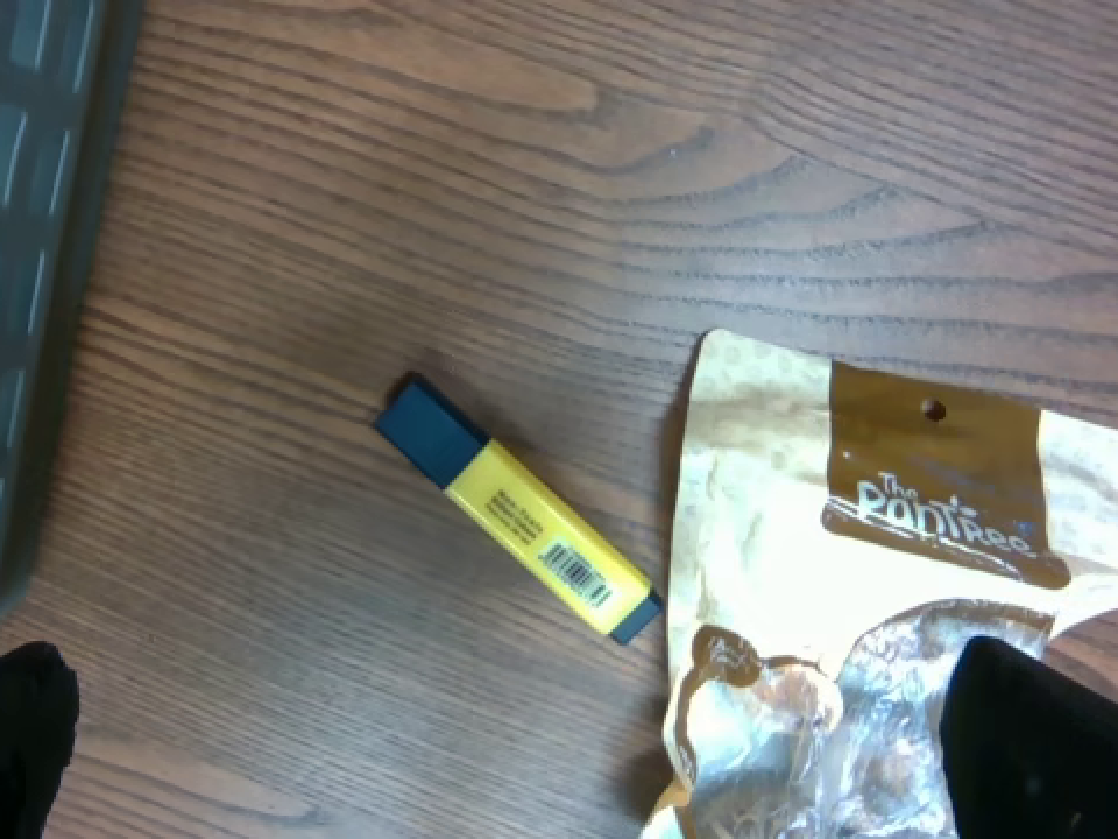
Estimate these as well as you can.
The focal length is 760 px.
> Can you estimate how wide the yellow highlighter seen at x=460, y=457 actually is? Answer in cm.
Approx. 2.4 cm.
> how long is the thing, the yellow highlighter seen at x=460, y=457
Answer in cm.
Approx. 11.3 cm.
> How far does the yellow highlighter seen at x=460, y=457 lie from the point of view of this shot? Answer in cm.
Approx. 25.1 cm.
